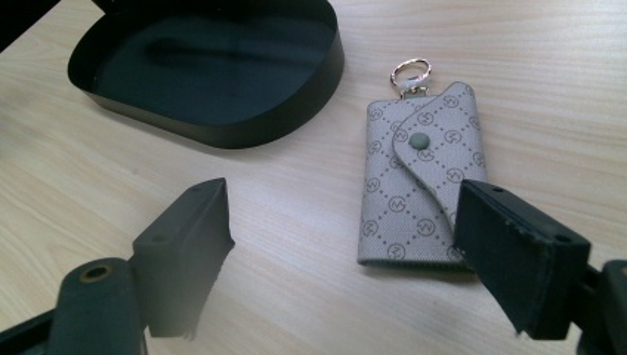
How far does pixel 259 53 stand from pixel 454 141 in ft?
0.632

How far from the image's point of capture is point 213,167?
0.238m

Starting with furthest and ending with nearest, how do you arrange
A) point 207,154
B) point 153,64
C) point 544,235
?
point 153,64 → point 207,154 → point 544,235

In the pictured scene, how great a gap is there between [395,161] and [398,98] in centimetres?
7.0

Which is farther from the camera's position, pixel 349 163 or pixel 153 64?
pixel 153 64

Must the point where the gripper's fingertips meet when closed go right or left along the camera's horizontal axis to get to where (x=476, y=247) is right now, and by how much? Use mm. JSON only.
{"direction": "right", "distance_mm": 35}

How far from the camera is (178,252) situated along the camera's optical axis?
0.065 meters

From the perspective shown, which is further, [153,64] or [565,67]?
[153,64]

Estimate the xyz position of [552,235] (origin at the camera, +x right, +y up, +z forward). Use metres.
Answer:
(0.048, -0.012, 0.065)

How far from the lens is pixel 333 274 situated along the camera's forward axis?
17.6 cm

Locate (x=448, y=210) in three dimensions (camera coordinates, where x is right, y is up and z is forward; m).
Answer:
(0.062, -0.015, 0.147)

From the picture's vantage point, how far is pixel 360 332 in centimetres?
15.9

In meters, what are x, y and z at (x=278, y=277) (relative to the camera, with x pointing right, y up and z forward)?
(-0.020, -0.057, 0.184)

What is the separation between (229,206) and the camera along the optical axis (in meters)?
0.217

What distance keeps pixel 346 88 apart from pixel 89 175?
227 mm

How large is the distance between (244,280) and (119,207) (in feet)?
0.415

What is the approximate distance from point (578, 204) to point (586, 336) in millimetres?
129

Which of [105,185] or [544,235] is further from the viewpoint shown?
[105,185]

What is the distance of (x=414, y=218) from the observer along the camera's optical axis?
0.158m

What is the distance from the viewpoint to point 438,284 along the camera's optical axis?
0.160 metres

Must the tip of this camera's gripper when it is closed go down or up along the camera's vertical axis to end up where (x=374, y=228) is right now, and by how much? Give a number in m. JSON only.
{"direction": "down", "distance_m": 0.019}

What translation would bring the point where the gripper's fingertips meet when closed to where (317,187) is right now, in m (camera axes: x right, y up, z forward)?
(-0.006, 0.000, 0.094)

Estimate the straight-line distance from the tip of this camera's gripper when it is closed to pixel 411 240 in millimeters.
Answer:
62

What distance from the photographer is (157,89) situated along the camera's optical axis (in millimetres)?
305

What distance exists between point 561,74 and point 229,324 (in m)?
0.248

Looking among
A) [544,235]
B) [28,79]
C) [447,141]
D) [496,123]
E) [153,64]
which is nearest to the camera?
[544,235]

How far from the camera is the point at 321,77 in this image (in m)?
0.221
